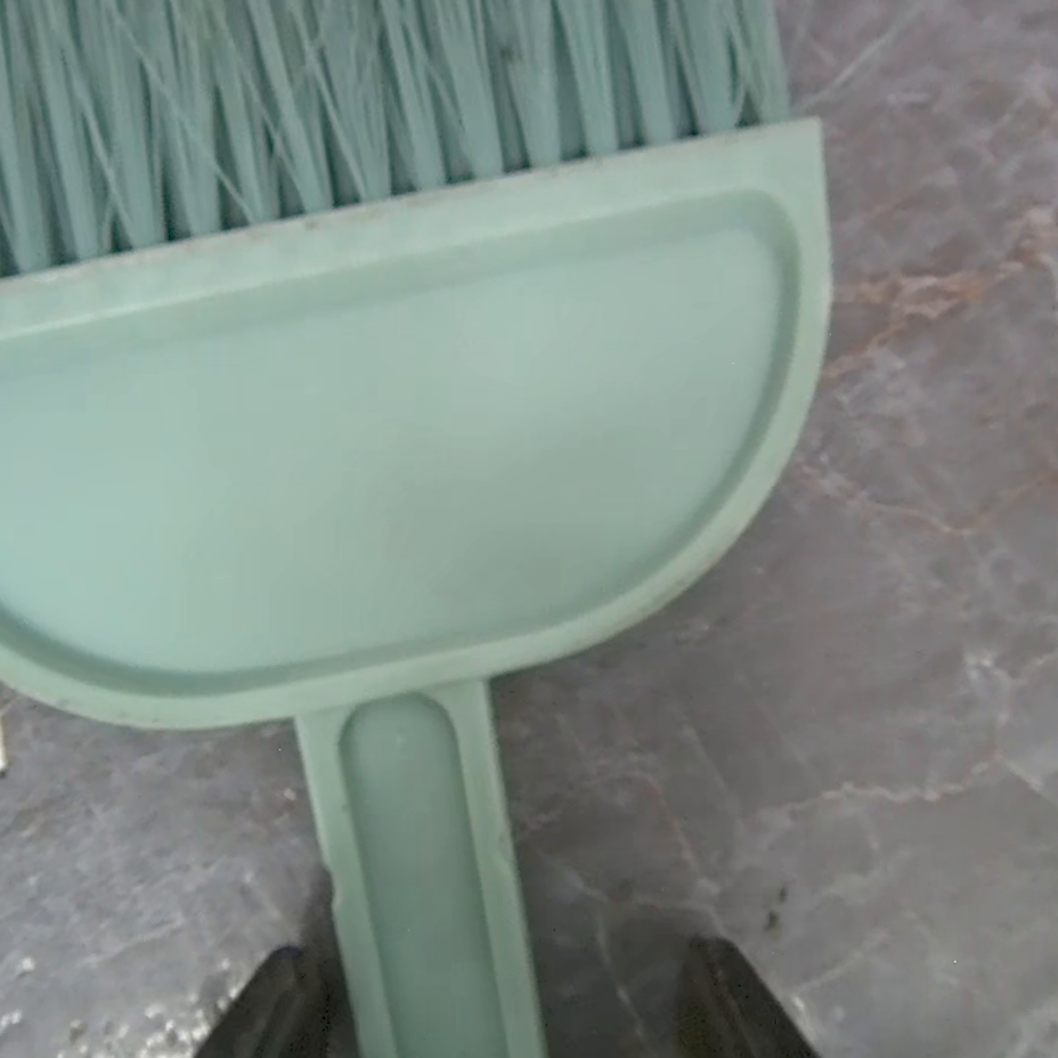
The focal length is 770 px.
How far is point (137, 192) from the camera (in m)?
0.093
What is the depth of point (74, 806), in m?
0.098
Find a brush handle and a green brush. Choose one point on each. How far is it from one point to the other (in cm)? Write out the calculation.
Brush handle: pixel (399, 761), depth ≈ 9.7 cm
Green brush: pixel (300, 395), depth ≈ 9.2 cm
Difference in the image plane ≈ 4.4 cm
Depth difference = 9.7 - 9.2 = 0.5 cm
Straight-line distance = √(difference in the image plane² + depth difference²) = √(4.4² + 0.5²) = 4.4 cm
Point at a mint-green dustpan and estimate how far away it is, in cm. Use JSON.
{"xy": [308, 471], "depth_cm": 9.2}
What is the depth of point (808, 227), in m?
0.090
